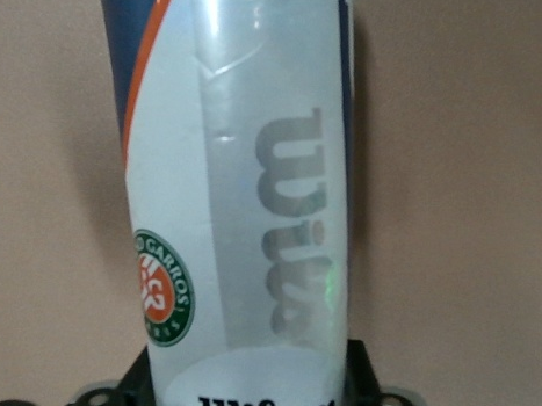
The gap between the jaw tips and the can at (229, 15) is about 123 millimeters.
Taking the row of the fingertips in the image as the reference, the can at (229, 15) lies above it.
